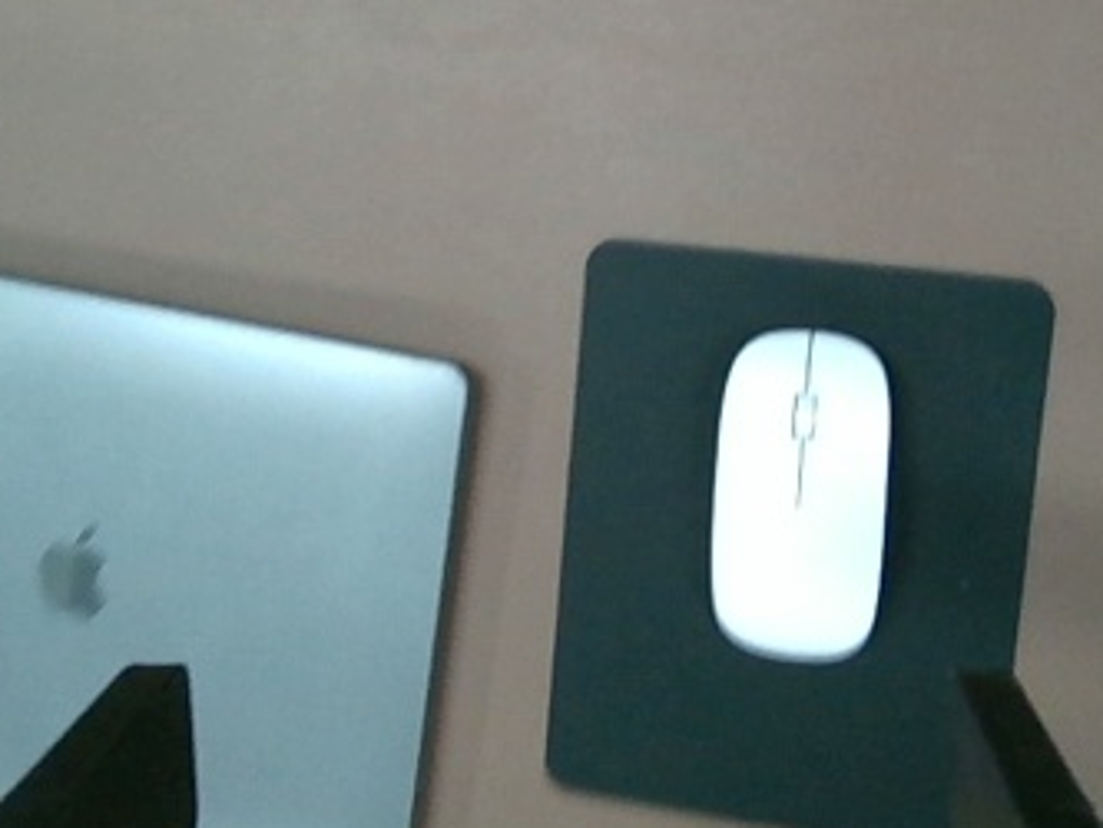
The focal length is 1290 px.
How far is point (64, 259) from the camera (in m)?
0.505
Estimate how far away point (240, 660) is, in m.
0.489
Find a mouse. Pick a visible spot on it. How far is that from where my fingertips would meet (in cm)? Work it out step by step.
Where the fingertips would meet: at (569, 738), depth ≈ 16.4 cm
Mouse: at (806, 402), depth ≈ 43.3 cm
Forward = object depth - fingertip depth = 43.3 - 16.4 = 26.9 cm
Right of the fingertips ≈ 6.3 cm
Down from the fingertips ≈ -1.2 cm
Distance = sqrt(forward^2 + right^2 + down^2) = sqrt(26.9^2 + 6.3^2 + (-1.2)^2) = 27.7 cm
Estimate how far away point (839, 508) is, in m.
0.433
